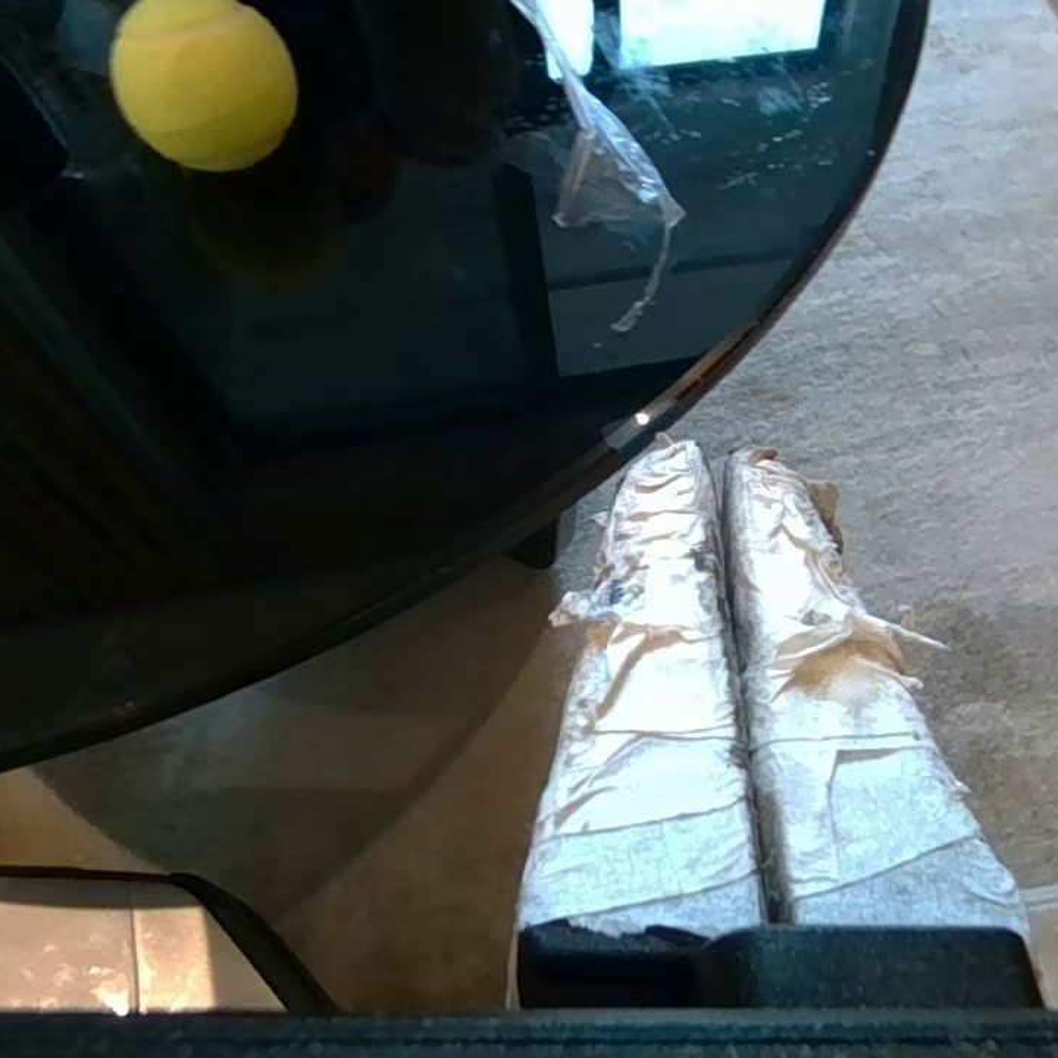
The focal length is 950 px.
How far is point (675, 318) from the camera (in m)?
0.343
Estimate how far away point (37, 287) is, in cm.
35.8
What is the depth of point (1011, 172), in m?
0.996
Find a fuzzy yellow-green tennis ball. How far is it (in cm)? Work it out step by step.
Pixel: (202, 71)
Opposite edges: (112, 85), (296, 85)
Apparent span = 296 - 112 = 184 px
Physical span: about 6.6 cm
Distance from the camera = focal length * physical span / apparent span = 950 * 6.6 / 184 = 34.1 cm
